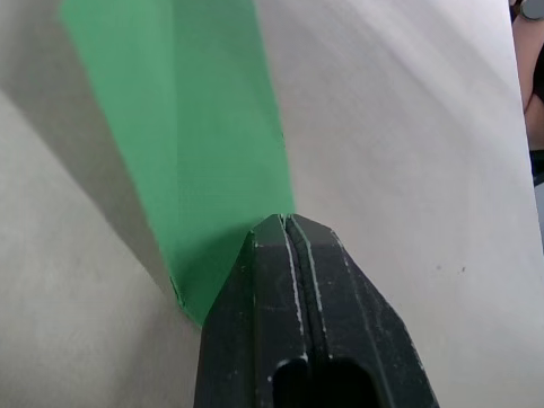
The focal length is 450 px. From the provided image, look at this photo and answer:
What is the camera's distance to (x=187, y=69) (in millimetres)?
117

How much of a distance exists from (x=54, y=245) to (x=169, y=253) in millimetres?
22

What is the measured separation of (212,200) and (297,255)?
1.07 inches

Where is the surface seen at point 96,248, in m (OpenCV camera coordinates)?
(-0.033, 0.008, 0.083)

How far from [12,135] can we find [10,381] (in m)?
0.045

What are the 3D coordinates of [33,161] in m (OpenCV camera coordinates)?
(-0.046, -0.008, 0.083)

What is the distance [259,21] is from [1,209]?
0.371 feet

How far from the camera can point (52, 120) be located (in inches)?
3.49

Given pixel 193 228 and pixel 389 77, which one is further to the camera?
pixel 389 77

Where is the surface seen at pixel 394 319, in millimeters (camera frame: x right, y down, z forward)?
(18, 17, 66)

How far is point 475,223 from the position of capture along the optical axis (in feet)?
0.574

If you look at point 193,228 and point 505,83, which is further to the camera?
point 505,83

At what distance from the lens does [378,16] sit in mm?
237

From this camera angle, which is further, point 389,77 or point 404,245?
point 389,77

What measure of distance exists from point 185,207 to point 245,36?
0.257 feet

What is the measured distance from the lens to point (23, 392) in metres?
0.067

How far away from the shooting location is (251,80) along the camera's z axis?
13.4 cm

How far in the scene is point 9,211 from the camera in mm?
77

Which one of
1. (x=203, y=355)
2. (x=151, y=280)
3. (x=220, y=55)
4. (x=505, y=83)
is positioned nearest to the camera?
(x=203, y=355)

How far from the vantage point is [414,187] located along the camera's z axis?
16.1 cm

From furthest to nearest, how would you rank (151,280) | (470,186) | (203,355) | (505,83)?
(505,83), (470,186), (151,280), (203,355)

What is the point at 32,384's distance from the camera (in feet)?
0.222

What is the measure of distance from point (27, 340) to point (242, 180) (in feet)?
0.177
